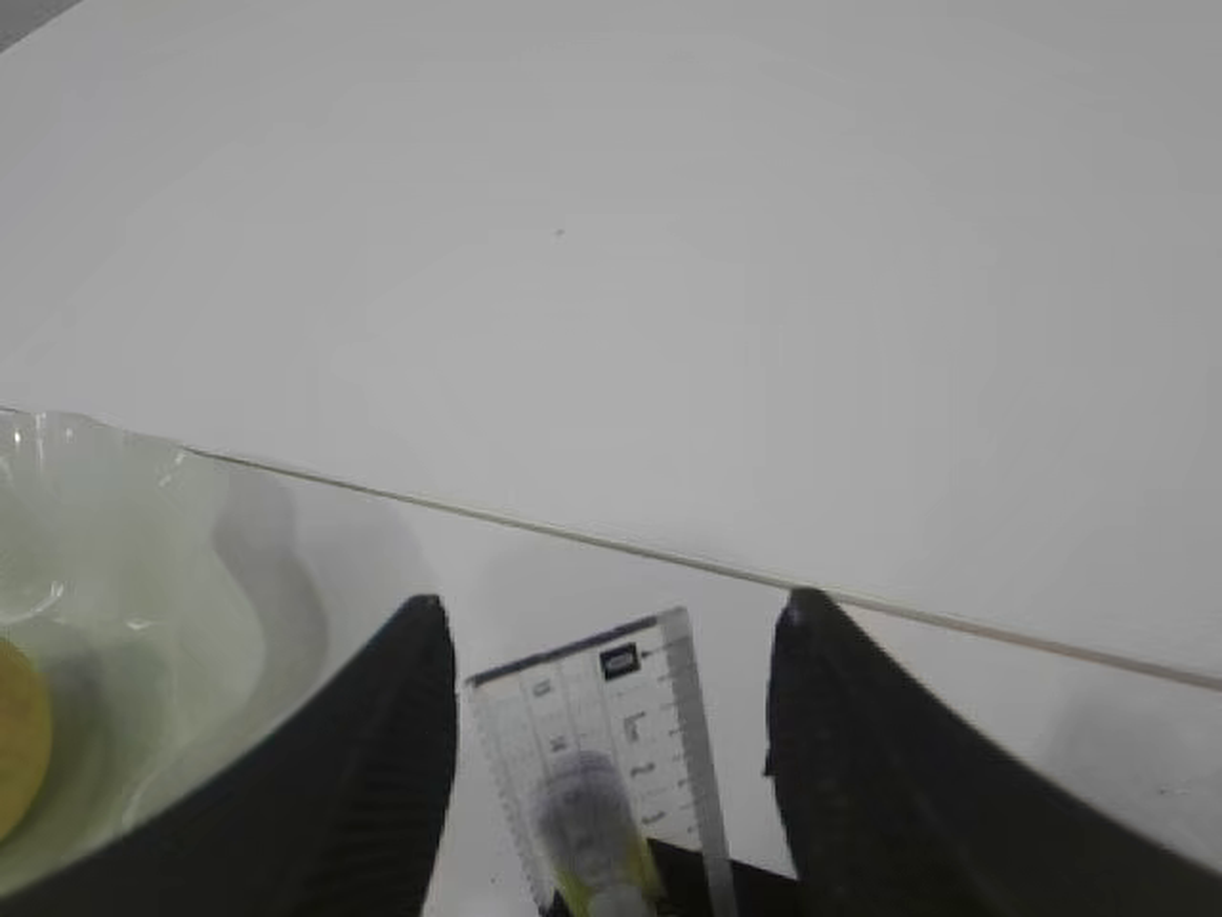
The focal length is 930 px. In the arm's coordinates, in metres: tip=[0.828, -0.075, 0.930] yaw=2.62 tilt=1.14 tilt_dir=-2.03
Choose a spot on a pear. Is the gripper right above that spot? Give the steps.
Pear: pixel (16, 734)
Going straight down, the gripper lands at: (618, 667)
Offset right in the image ≈ -0.185 m
Offset up in the image ≈ 0.052 m (as if seen from straight overhead; perspective puts the point's pixel below the landing spot)
Image right, in the arm's axes = (cos(yaw), sin(yaw)) = (cos(2.62), sin(2.62)) = (-0.867, 0.498)
Image up, in the arm's axes = (-sin(yaw), cos(yaw)) = (-0.498, -0.867)
Move = offset right × image right + offset up × image up = -0.185 × (-0.867, 0.498) + 0.052 × (-0.498, -0.867) = (0.134, -0.137) m
New position = tip + move = (0.828, -0.075) + (0.134, -0.137) = (0.962, -0.212) m
Length of the move = √(0.134² + (-0.137)²) = 0.192 m
Lined up (within 0.02 m)? 0.192 ≥ 0.02, so no
